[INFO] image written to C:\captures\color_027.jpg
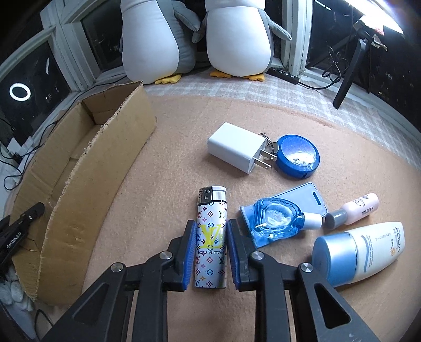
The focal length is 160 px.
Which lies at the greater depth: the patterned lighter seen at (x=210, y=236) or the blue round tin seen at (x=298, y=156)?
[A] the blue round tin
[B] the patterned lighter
[A]

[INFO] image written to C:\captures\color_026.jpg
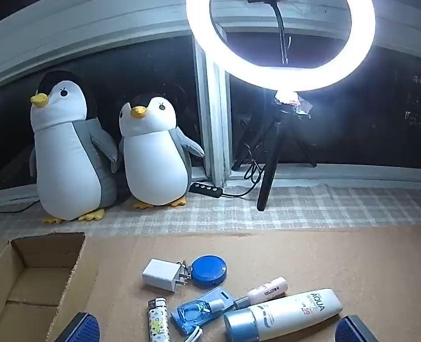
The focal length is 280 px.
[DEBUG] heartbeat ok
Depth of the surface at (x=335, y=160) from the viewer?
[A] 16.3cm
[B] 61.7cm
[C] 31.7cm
[B]

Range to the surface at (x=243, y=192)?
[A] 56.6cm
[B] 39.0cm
[A]

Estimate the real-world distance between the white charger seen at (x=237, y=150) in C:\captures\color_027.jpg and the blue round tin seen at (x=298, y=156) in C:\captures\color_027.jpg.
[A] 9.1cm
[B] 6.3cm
[B]

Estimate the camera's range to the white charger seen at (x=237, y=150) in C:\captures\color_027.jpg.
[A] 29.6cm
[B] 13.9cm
[B]

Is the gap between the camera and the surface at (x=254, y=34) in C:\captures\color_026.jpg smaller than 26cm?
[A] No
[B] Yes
[A]

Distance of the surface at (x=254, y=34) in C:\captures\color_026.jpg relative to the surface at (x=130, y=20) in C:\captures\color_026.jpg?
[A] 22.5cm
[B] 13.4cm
[A]

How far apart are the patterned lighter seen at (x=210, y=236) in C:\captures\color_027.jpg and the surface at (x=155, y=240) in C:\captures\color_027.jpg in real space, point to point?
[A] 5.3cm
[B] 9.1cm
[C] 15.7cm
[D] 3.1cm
[A]

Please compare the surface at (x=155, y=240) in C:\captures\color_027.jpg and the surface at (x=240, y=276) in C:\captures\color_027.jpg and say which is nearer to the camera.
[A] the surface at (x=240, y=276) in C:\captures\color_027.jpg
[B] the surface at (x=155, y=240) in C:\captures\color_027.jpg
[A]

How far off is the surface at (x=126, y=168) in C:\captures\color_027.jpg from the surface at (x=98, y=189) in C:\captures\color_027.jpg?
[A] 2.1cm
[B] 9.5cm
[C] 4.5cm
[C]

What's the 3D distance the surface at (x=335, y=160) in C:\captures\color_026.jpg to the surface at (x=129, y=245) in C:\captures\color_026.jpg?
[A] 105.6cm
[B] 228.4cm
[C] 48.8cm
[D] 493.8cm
[C]

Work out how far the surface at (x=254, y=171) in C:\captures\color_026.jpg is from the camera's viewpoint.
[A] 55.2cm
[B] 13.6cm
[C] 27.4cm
[A]

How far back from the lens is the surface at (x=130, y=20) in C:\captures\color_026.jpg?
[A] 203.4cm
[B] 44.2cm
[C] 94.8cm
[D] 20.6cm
[B]

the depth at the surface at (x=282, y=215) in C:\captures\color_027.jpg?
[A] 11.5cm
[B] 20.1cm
[A]

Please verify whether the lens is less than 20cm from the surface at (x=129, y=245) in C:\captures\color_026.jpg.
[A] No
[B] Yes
[A]

